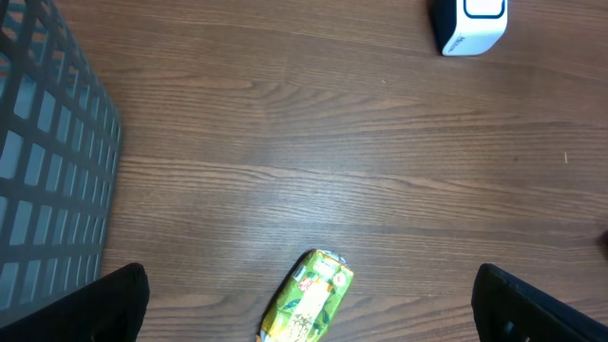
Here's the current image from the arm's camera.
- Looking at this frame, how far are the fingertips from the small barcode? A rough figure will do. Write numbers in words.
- twenty-eight centimetres
